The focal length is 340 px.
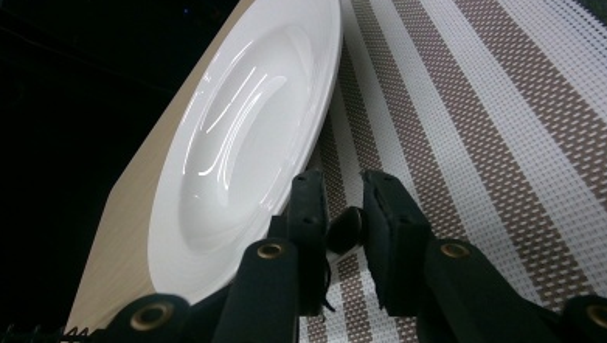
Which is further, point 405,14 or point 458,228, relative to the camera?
point 405,14

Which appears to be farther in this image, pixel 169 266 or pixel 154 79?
pixel 154 79

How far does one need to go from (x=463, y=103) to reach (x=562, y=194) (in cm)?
4.8

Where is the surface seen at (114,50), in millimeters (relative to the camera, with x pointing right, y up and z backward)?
(-889, 570, -1607)

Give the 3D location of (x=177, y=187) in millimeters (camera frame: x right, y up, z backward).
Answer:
(-99, -12, -268)

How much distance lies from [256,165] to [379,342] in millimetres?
146

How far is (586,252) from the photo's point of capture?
81 millimetres

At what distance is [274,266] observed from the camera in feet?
0.21

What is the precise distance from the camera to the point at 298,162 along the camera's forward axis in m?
0.13

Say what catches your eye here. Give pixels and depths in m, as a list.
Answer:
- plate (249, 145): 0.253 m

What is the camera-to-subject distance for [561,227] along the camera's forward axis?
0.284 feet

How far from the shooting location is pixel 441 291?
0.06m

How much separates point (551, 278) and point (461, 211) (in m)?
0.03

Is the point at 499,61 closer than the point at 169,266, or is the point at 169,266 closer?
the point at 499,61

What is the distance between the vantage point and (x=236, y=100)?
278mm

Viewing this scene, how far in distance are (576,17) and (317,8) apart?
0.11 metres

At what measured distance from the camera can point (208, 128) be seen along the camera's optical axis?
0.28m

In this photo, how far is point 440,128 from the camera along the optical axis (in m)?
0.13
